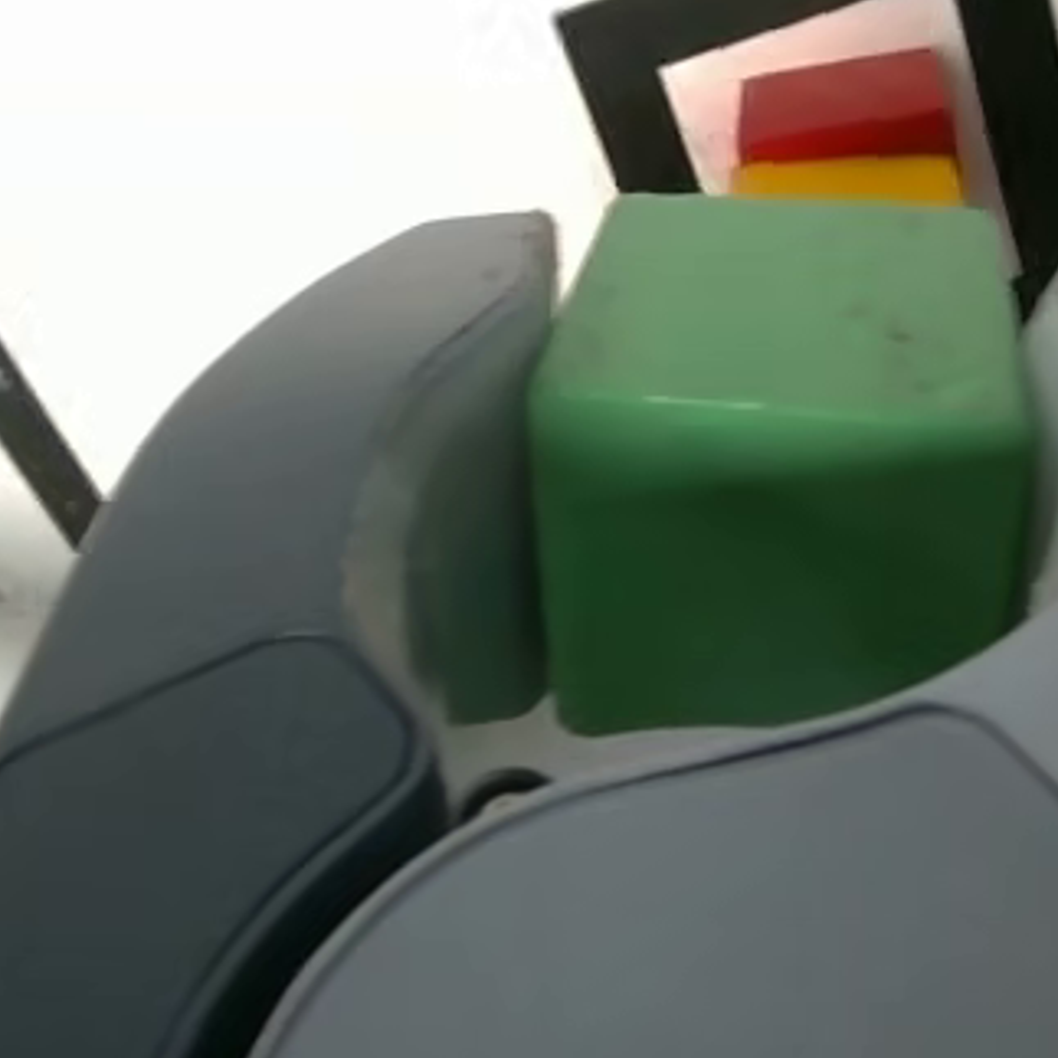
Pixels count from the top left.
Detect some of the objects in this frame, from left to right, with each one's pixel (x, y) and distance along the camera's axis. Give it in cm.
- red block: [899, 103]; 24.0 cm
- yellow block: [935, 181]; 22.4 cm

